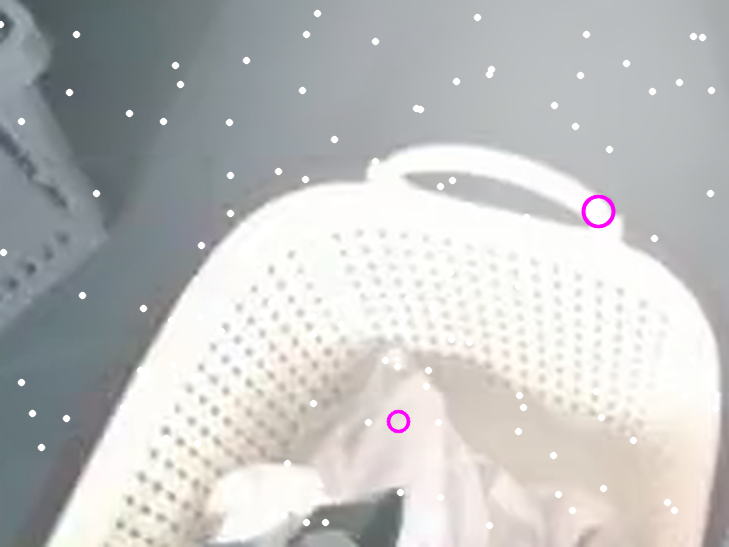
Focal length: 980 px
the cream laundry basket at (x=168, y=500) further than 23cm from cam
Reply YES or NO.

YES

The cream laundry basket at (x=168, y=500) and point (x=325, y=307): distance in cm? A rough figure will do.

14cm

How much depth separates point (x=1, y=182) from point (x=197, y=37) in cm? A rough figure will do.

20cm

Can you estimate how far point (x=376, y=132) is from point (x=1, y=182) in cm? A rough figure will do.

27cm

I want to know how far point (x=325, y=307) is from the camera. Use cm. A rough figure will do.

59cm

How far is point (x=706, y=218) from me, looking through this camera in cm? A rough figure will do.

68cm

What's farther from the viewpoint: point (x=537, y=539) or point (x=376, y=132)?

Point (x=376, y=132)

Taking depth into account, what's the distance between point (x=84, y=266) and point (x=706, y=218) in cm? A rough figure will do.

46cm

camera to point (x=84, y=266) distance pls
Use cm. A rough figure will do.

77cm

